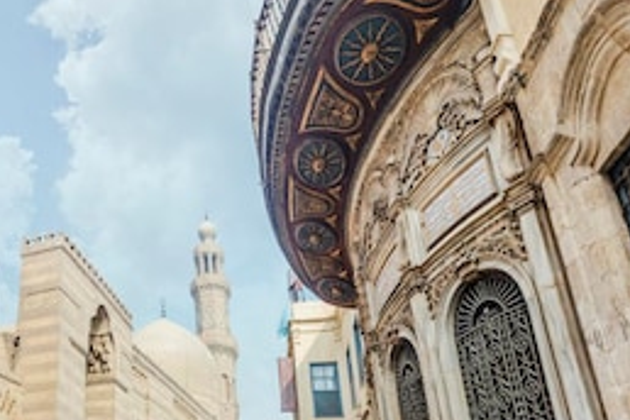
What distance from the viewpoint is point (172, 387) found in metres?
29.4

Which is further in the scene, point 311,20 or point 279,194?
point 279,194

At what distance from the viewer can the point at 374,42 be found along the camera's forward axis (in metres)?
8.09

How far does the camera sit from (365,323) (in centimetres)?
1021

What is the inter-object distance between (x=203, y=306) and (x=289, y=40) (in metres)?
44.2

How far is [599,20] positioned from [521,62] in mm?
1218

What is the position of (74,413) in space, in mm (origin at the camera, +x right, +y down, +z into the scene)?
(-7713, 6553, 19481)

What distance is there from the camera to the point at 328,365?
23.3 m

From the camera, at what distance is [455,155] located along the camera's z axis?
7394mm

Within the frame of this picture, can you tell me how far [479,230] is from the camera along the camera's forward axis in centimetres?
696

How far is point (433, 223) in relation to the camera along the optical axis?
771 cm

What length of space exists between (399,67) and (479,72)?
127 centimetres

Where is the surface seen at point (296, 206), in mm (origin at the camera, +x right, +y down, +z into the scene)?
(-384, -30, 10672)

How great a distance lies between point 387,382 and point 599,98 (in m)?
4.64

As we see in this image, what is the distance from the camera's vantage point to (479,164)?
7.13m

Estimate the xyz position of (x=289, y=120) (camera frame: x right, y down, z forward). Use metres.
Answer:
(-0.42, -1.14, 8.89)

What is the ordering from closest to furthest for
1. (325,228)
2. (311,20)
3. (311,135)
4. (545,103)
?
(545,103), (311,20), (311,135), (325,228)

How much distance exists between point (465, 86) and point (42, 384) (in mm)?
15966

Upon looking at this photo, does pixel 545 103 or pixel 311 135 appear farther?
pixel 311 135

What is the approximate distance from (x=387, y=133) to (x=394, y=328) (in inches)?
97.7

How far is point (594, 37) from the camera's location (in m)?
5.47

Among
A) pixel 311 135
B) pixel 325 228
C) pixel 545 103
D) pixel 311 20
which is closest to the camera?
pixel 545 103
